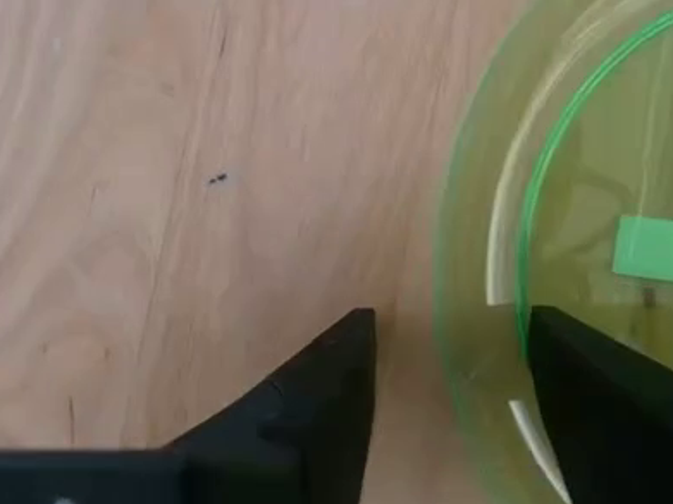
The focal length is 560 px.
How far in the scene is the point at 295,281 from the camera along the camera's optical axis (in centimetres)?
10.8

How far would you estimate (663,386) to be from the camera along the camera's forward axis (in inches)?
2.68

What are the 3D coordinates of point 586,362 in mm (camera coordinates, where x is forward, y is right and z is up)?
(77, 36, -16)

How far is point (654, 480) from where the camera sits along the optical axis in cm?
6.0

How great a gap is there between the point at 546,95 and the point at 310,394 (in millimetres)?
73

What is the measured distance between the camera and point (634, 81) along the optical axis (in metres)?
0.102

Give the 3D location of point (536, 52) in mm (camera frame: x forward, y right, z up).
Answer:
(104, 39, 39)

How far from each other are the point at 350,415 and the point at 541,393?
0.123 ft

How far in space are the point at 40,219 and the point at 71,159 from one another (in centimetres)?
1.3

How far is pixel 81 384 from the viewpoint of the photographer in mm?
111

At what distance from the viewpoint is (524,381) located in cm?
10.4

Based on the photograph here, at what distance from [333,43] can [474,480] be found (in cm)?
8.8

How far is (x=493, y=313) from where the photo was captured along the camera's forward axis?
103 mm

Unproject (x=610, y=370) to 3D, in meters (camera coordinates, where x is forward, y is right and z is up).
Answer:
(0.073, 0.038, -0.016)

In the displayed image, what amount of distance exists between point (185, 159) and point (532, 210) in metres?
0.067

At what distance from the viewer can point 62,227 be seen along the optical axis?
11.1 centimetres

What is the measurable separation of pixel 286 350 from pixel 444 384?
3.1 centimetres

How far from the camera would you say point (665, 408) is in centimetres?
6.2
